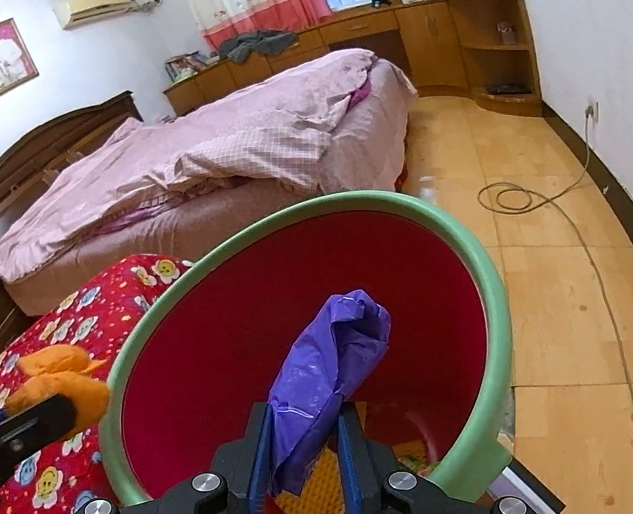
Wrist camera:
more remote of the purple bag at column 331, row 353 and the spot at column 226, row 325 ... spot at column 226, row 325
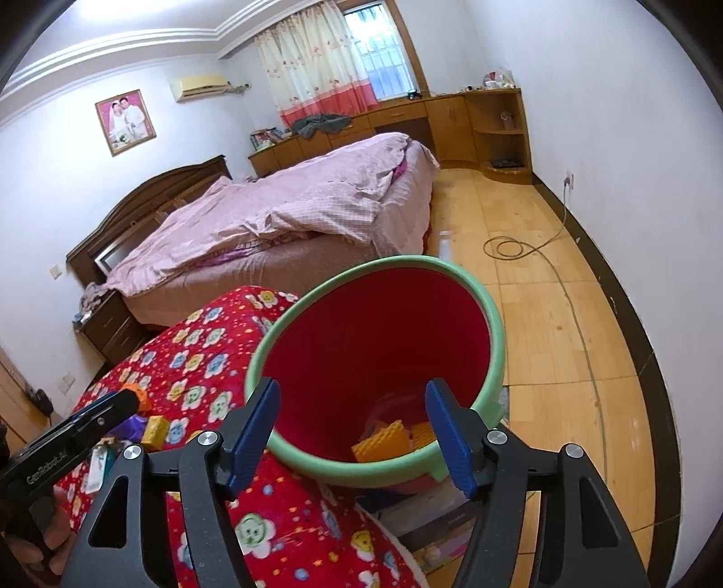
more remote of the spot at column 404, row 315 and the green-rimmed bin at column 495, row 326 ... spot at column 404, row 315
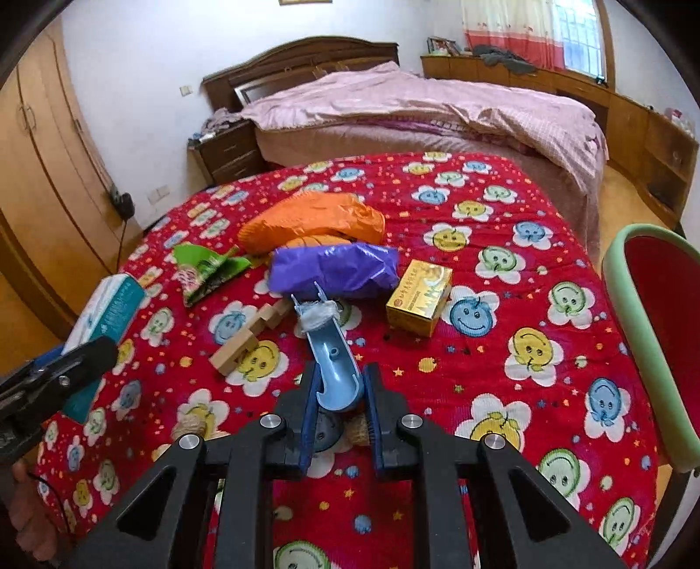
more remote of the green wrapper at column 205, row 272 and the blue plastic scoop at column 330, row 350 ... green wrapper
